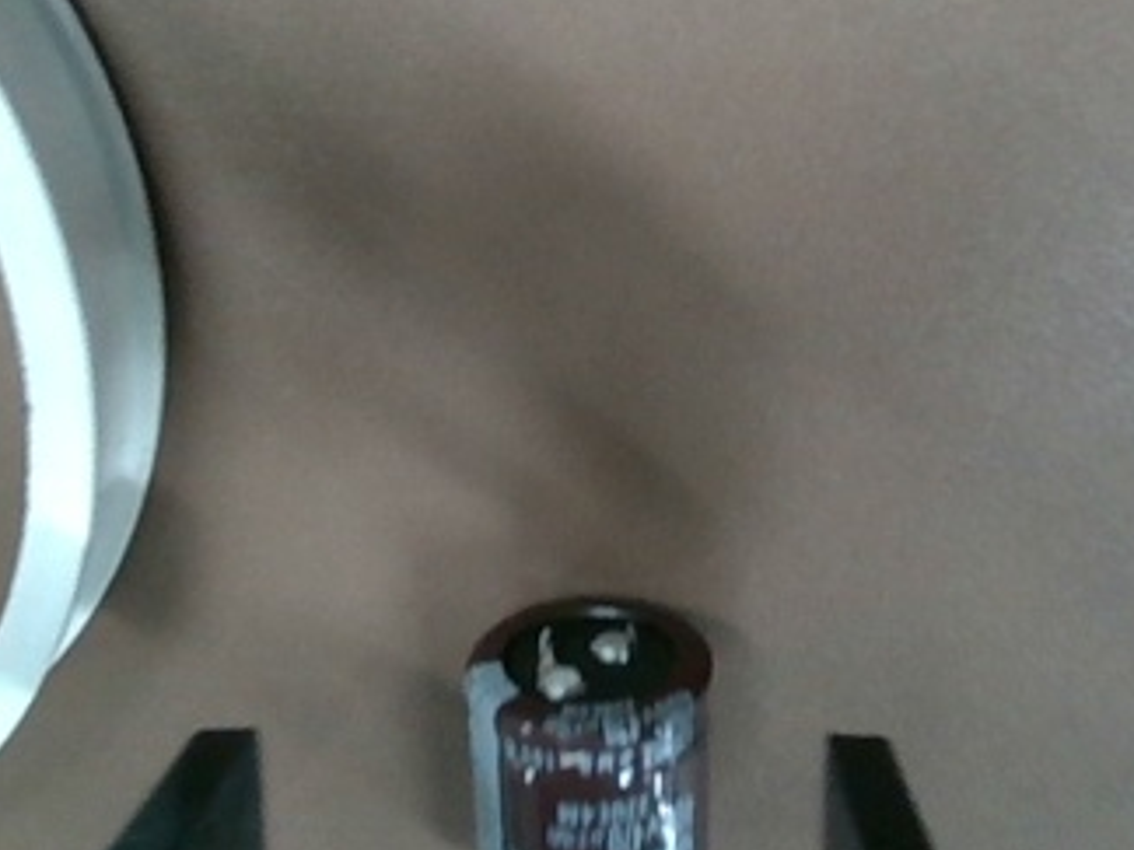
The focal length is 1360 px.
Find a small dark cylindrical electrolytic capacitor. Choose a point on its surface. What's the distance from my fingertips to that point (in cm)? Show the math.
Where the fingertips would meet: pixel (538, 838), depth ≈ 16.4 cm
Small dark cylindrical electrolytic capacitor: pixel (589, 809), depth ≈ 15.9 cm
Forward = object depth − fingertip depth = 15.9 − 16.4 = -0.5 cm
Right of the fingertips ≈ 0.6 cm
Down from the fingertips ≈ -0.6 cm
Straight-line distance = √(forward² + right² + down²) = √((-0.5)² + 0.6² + (-0.6)²) = 1.0 cm
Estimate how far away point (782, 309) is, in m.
0.166
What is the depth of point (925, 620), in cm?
18.0
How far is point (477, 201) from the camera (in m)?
0.162
